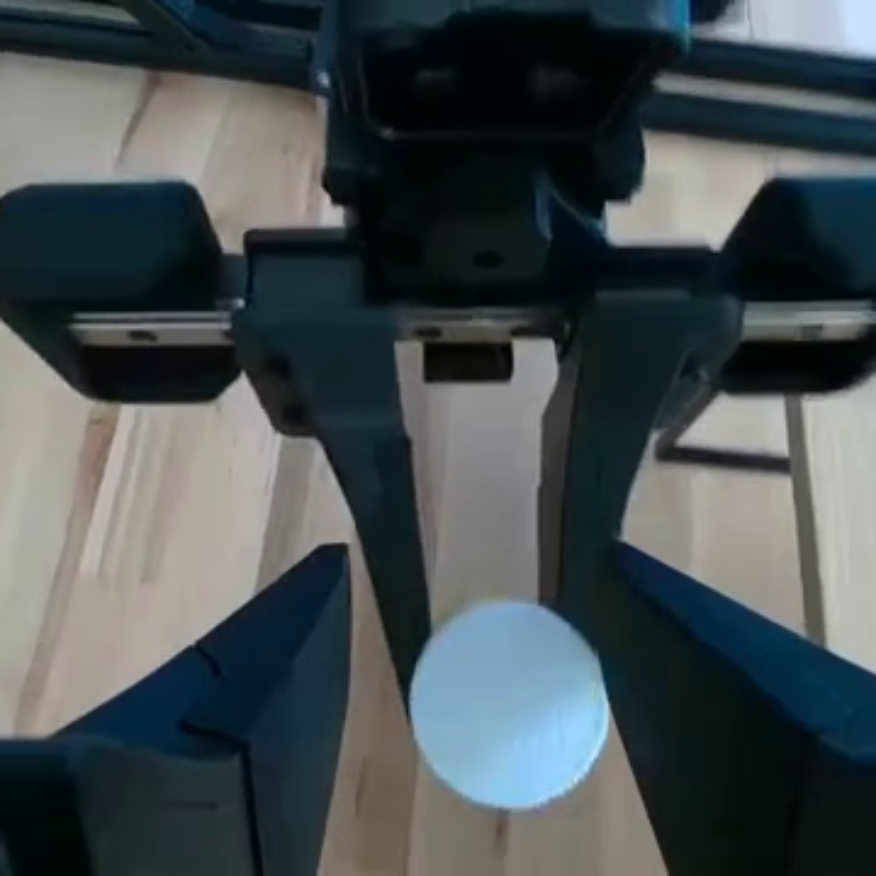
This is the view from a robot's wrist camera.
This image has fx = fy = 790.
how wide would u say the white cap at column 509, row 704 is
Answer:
2.7 centimeters
